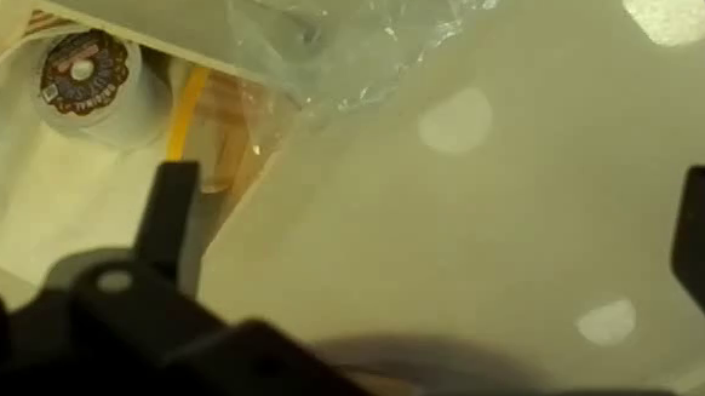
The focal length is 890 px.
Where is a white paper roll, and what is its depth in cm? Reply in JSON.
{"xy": [103, 101], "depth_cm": 35.3}
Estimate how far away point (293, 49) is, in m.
0.38
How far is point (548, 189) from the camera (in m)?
0.54
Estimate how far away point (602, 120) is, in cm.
50.6
